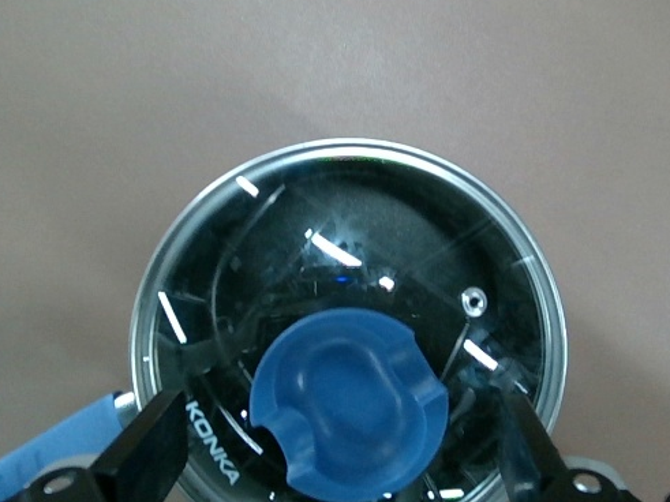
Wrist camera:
Does the blue handle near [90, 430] need to move down or up in the image so that it reaches the lid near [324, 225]?
a: up
b: down
a
OK, so which way does the blue handle need to be slid to line up with the gripper, left or right in this view?
a: right
b: left
a
Select left or right: which side of the hand is the lid on in the photo?
a: right
b: left
b
Determine whether a 3.9 inches forward translation of the gripper moves the fingertips beyond the point level with the blue handle.
a: Yes
b: No
a
Would the fingertips end up short of the lid if the gripper moved forward exactly 1.6 inches?
a: No
b: Yes
b
